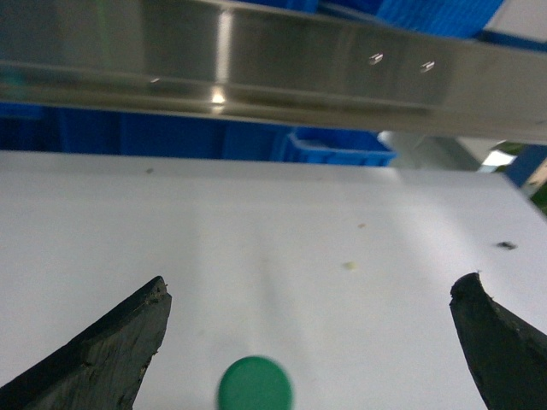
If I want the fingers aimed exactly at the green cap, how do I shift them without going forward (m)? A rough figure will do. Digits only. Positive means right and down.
[-0.02, 0.08]
